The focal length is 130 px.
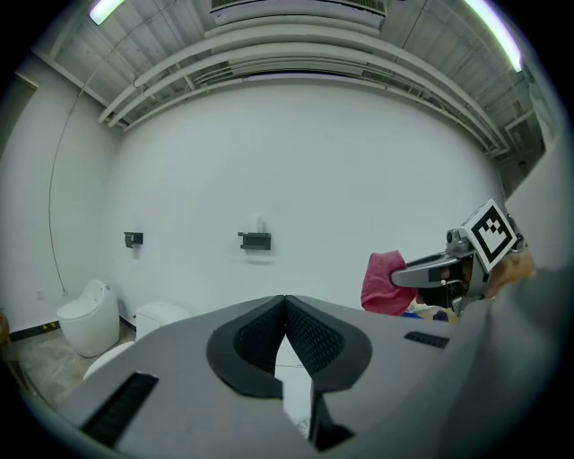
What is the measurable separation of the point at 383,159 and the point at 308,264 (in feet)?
2.873

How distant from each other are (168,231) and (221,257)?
49.1 centimetres

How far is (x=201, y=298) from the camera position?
30.30 inches

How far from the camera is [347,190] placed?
2.466ft

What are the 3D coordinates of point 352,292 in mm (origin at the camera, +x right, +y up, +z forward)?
(396, -375, 720)

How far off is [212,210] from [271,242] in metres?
0.434

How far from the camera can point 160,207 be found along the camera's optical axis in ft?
2.699

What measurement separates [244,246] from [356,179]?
2.530 ft

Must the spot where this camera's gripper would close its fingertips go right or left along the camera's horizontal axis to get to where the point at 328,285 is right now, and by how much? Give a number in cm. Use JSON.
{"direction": "right", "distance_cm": 24.0}

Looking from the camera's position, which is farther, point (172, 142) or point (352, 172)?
point (172, 142)

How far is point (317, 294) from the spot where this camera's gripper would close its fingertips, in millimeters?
721

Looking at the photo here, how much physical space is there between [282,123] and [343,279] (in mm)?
1098

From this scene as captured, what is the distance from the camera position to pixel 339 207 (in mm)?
750

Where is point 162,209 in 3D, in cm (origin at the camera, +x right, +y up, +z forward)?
(-94.2, 16.0, 82.0)

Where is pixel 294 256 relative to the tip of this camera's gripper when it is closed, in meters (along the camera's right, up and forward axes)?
(0.042, -0.098, 0.641)

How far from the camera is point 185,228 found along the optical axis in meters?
0.800

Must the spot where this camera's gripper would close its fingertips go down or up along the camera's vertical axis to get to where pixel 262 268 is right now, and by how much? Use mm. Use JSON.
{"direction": "down", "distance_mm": 169}

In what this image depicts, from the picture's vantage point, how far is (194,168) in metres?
0.819

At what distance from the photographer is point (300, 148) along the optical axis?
781mm

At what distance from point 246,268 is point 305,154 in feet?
2.578

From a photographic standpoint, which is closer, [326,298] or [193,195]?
[326,298]

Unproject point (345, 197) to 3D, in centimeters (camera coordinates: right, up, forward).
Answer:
(35.5, 19.3, 75.0)

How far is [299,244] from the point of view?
75.3 centimetres

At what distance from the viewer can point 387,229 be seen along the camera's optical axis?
0.726 m
